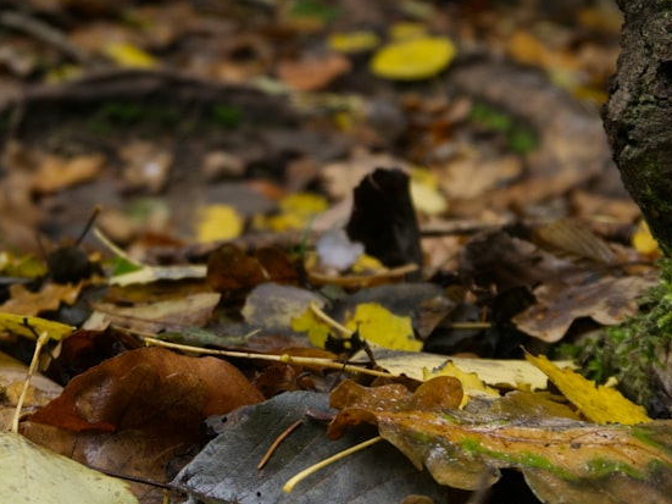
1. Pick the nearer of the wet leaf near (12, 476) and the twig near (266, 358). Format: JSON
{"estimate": "wet leaf"}
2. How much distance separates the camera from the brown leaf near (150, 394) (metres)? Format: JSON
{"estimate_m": 0.366}
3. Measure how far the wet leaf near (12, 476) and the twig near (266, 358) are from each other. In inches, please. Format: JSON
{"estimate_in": 4.0}
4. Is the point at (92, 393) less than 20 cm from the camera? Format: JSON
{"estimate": false}
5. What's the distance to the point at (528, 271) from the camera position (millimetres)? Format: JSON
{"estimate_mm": 481}
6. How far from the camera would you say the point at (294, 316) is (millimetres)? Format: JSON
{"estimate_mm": 459}
